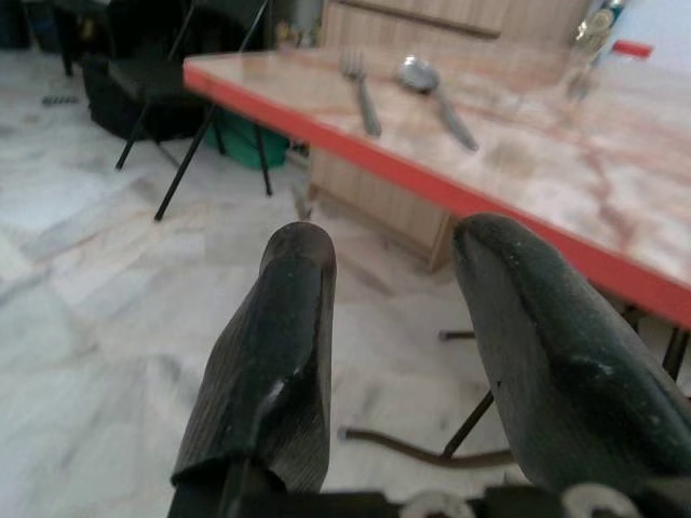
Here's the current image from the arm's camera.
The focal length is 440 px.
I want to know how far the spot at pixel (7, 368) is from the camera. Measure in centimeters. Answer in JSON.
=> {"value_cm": 91.3}
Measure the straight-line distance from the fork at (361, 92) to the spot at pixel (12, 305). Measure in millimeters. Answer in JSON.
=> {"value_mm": 1092}
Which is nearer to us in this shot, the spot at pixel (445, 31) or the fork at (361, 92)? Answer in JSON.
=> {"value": "fork at (361, 92)"}
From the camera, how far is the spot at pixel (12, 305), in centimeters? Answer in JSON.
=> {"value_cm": 104.7}
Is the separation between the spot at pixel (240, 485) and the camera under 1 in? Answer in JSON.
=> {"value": false}
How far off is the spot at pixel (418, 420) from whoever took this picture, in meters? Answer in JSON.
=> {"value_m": 0.944}
